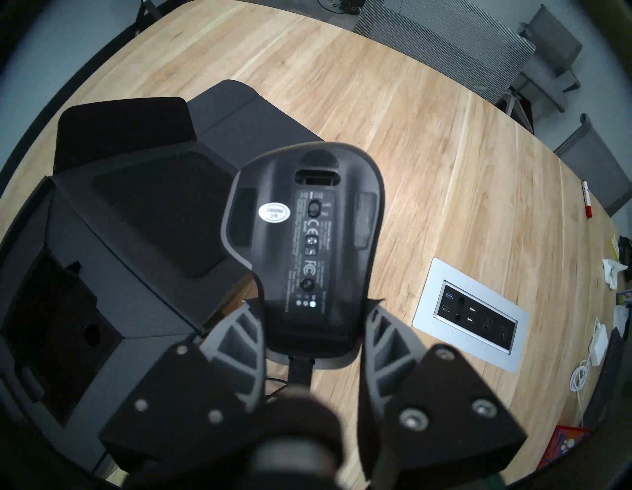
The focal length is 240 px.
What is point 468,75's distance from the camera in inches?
22.12

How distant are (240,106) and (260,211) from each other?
36.9 cm

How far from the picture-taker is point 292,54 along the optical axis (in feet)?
1.53

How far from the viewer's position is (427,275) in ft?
1.24

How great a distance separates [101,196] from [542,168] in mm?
869

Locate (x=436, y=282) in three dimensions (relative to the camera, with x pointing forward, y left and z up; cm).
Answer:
(37.7, -20.1, -7.1)

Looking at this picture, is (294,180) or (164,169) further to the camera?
(164,169)

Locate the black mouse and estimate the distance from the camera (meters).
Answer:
(308, 238), 0.109 meters

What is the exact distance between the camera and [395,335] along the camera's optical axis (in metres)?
0.09

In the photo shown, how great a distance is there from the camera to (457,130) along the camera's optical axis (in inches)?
19.11

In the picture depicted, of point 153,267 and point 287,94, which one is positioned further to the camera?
point 287,94

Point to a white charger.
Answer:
(598,342)

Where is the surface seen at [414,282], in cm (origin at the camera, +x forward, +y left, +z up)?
(37.1, -16.0, -6.9)

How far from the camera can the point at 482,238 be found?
418 millimetres

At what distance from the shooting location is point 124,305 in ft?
0.56

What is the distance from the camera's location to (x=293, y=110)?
42.2cm

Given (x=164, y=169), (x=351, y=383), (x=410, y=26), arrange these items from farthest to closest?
(x=410, y=26) > (x=351, y=383) > (x=164, y=169)

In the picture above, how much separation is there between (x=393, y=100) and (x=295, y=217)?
490mm

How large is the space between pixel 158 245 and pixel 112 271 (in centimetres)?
4.2
